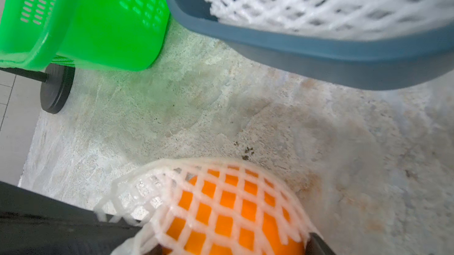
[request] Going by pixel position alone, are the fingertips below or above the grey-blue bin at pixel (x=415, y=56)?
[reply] below
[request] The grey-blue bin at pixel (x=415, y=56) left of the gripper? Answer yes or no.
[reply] no
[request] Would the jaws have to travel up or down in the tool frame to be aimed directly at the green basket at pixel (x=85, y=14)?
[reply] up
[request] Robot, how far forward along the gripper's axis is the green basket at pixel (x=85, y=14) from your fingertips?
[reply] 11.1 centimetres
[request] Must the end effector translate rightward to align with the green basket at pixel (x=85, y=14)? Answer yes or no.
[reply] no
